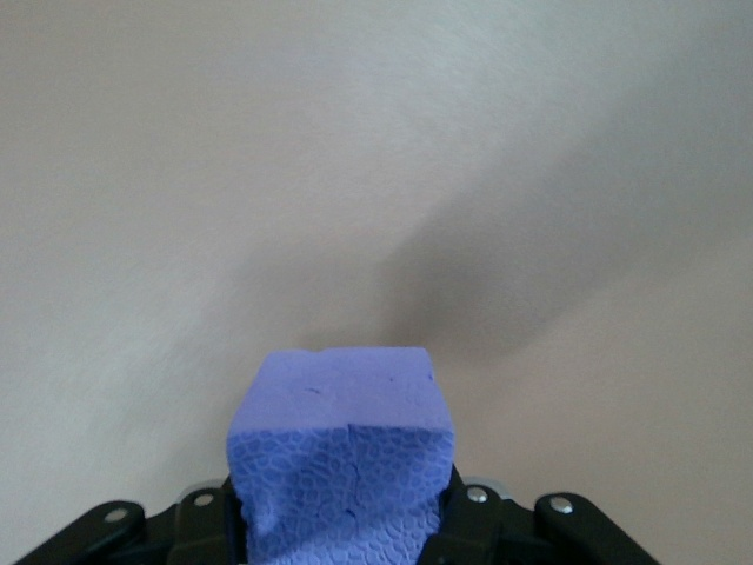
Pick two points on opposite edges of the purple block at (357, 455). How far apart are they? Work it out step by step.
Actual size ≈ 5.6 cm
Edge pixels: (228, 457), (452, 454)
Size in the image = √((452 − 228)² + (457 − 454)²) = 224 px
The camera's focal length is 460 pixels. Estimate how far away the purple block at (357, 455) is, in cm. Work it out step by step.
Distance from the camera = focal length × actual size / size in the image = 460 × 5.6 / 224 = 11.5 cm
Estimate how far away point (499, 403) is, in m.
0.247
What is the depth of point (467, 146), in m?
0.219
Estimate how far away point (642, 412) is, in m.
0.247
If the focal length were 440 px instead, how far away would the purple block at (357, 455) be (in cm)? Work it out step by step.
Distance from the camera = focal length × actual size / size in the image = 440 × 5.6 / 224 = 11.0 cm
